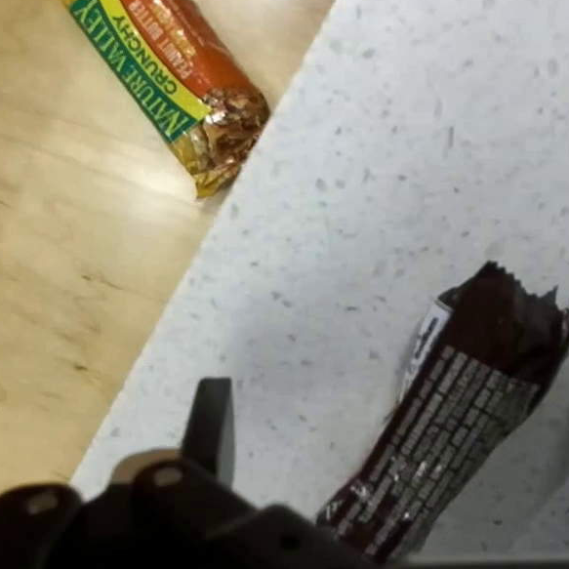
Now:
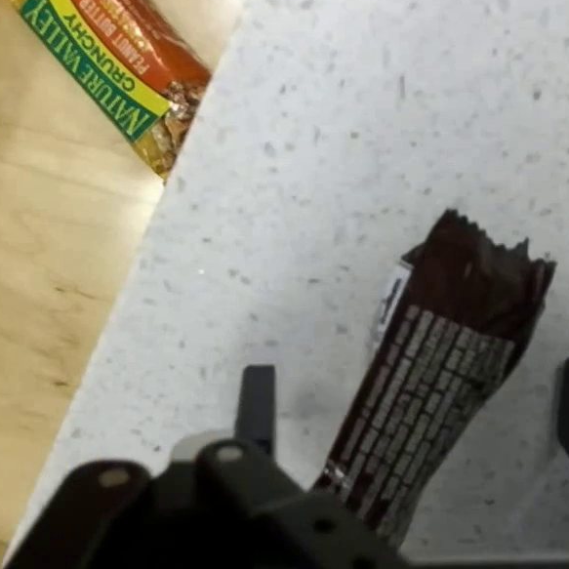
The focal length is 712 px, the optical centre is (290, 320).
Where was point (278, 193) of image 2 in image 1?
[325, 226]
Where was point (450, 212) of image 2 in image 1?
[490, 263]
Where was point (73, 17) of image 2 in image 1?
[122, 18]
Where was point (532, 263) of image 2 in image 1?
[560, 311]
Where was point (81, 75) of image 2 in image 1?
[125, 75]
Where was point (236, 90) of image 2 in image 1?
[294, 127]
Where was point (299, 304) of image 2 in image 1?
[335, 329]
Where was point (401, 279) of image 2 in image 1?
[438, 319]
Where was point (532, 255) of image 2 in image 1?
[560, 303]
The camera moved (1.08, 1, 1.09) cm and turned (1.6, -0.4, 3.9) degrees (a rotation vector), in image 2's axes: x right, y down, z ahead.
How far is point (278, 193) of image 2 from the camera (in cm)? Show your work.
Match in image 1: (325, 226)
Lens distortion: small
With the camera's turn undone = (325, 226) rotated by (-1.6, 0.4, -3.9) degrees = (324, 244)
Disparity in y = 244 - 193 = 51 px
Pixels from centre = 244 - 320 = -76 px
Depth = (focal length * move down - pixels from centre * move ahead) / disparity = (712 * 1 - (-76) * 1.09) / 51 = (712 - (-82.84)) / 51 = 794.84 / 51 = 15.6 cm
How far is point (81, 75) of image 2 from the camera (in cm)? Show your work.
Match in image 1: (125, 75)
Lens distortion: small
With the camera's turn undone = (125, 75) rotated by (-1.6, 0.4, -3.9) degrees = (116, 109)
Disparity in x = 116 - 81 = 35 px
Pixels from centre = 116 - 290 = -174 px
Depth = (focal length * move right - pixels from centre * move ahead) / disparity = (712 * 1.08 - (-174) * 1.09) / 35 = (768.96 - (-189.66)) / 35 = 958.62 / 35 = 27.4 cm
